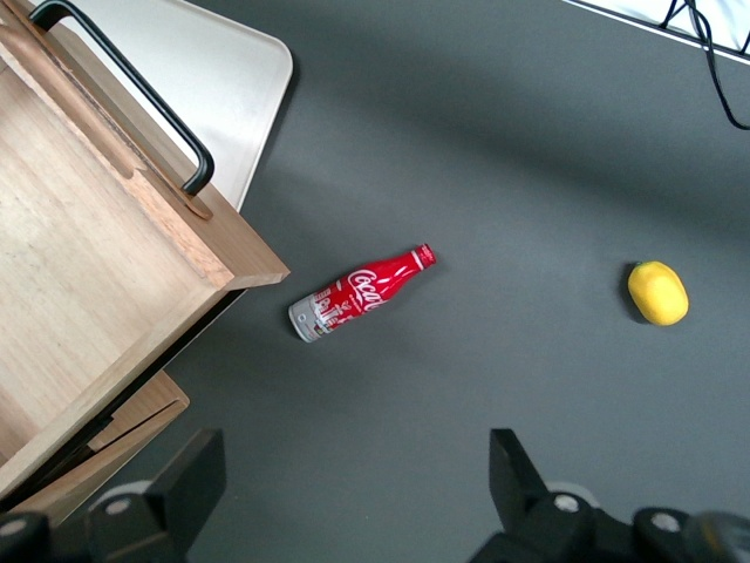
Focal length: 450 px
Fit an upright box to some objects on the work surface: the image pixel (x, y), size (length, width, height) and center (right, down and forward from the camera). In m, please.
- yellow lemon: [656, 290]; [0.078, 0.055, 0.037]; [0.340, 0.014, 0.543] m
- red coca-cola bottle: [370, 286]; [0.188, 0.049, 0.047]; [-0.014, 0.009, 0.559] m

